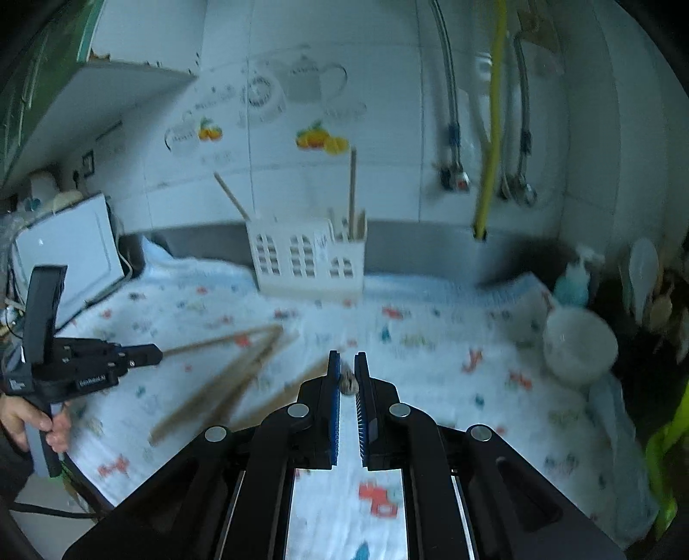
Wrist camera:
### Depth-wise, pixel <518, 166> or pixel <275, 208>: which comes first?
pixel <518, 166>

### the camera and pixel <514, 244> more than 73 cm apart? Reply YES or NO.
NO

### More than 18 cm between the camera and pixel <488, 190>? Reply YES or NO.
YES

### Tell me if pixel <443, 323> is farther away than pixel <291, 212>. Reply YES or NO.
NO

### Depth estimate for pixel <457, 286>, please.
48.5 cm

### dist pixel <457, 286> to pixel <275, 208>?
39.4 cm

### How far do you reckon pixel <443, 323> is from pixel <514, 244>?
24.1 cm

